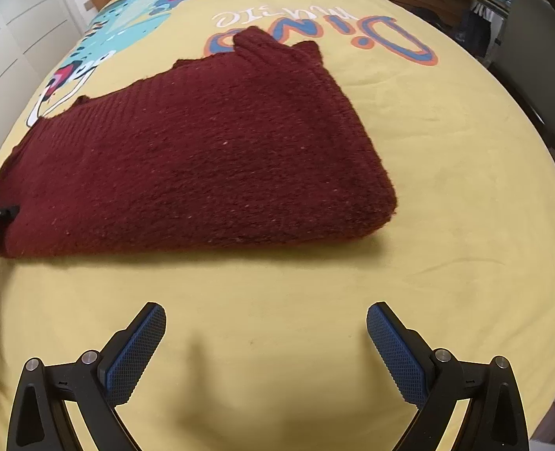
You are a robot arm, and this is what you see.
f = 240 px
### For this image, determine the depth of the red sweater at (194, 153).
About 15.7 centimetres.

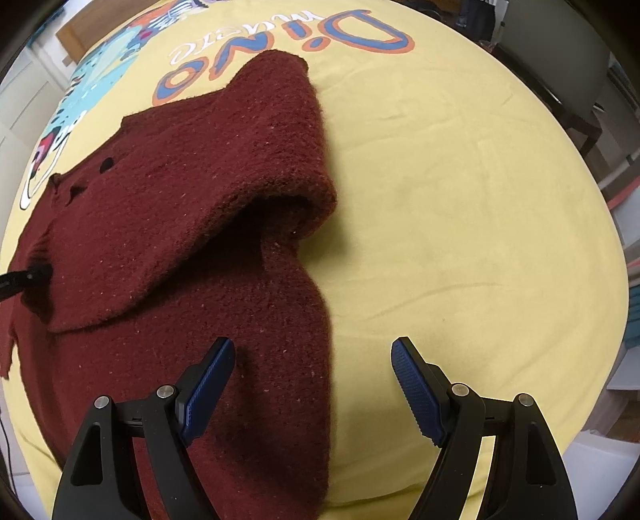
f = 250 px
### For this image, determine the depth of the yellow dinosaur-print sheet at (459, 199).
About 14.3 centimetres.

